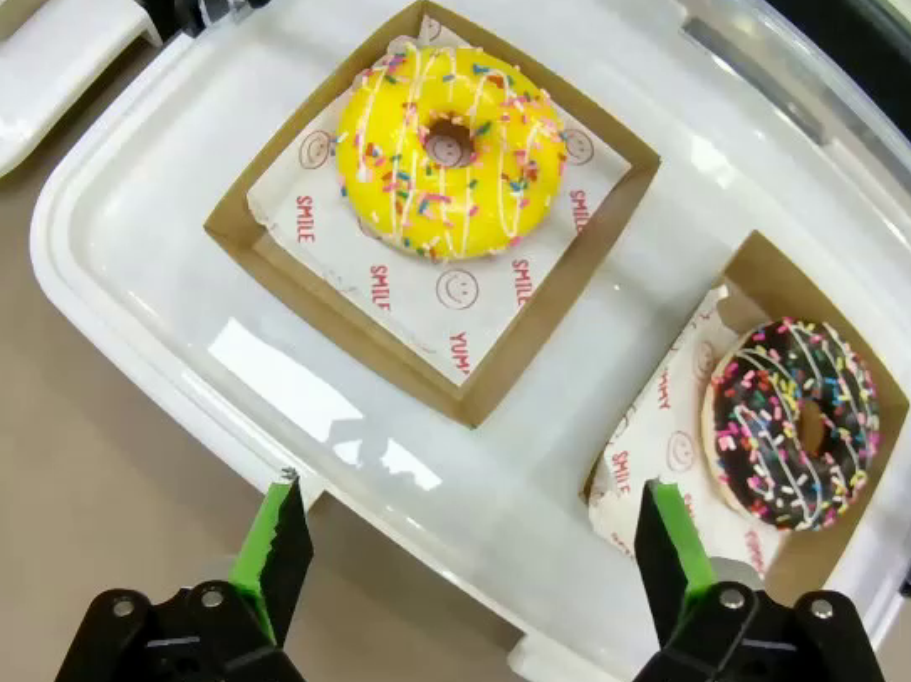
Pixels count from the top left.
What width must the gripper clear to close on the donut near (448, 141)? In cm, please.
~9.0 centimeters.
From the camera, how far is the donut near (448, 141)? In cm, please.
~24.7 centimeters.
